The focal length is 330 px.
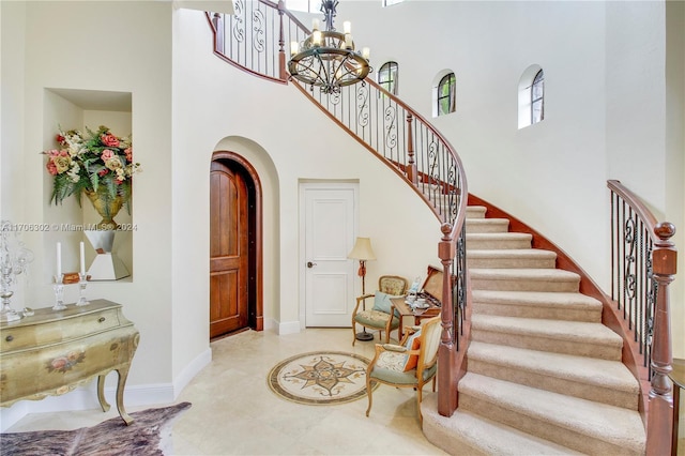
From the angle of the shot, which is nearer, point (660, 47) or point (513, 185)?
point (660, 47)

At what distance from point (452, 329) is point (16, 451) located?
10.9 feet

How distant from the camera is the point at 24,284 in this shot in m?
2.79

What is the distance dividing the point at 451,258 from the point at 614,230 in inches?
74.6

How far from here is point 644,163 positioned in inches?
105

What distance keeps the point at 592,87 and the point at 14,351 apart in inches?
214

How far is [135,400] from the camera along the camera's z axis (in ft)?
9.66

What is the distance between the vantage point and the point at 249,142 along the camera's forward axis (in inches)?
178

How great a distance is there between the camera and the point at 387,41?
6.01 metres

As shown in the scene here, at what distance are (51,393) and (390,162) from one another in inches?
164

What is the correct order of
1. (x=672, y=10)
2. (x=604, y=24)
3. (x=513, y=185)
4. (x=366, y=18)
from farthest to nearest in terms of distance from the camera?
1. (x=366, y=18)
2. (x=513, y=185)
3. (x=604, y=24)
4. (x=672, y=10)

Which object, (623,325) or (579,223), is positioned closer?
(623,325)

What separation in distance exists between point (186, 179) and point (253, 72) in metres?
1.96

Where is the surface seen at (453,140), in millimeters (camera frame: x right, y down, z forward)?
(1842, -1451, 5414)

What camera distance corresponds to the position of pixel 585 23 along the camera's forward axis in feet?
11.5

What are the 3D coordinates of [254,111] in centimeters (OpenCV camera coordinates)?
(-121, -159, 445)

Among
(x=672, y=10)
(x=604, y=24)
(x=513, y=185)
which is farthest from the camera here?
(x=513, y=185)

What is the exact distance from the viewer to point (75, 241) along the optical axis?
3115 millimetres

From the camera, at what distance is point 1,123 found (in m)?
2.61

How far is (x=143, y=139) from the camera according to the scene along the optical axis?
2986 mm

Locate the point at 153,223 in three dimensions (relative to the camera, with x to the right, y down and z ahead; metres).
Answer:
(-1.75, -0.04, 3.01)

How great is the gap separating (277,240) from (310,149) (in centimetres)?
144
